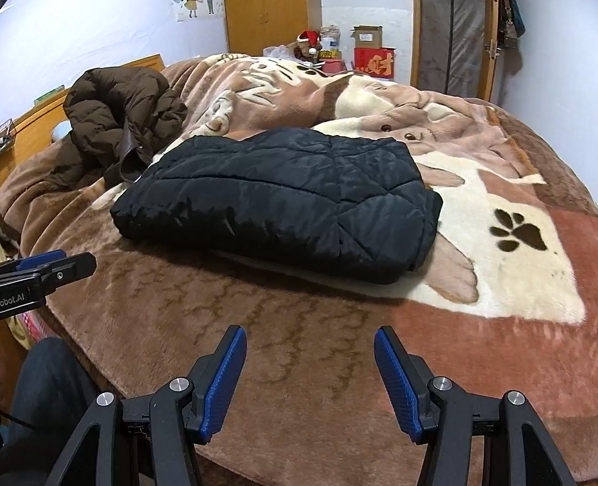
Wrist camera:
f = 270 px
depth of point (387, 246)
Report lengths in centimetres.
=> 28.2 centimetres
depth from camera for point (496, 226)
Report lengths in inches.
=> 14.7 inches
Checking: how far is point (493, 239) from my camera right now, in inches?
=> 14.0 inches
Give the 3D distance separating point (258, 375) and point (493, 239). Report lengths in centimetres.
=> 40.5 centimetres
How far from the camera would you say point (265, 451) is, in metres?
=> 0.178 metres
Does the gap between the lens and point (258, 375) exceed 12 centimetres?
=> yep
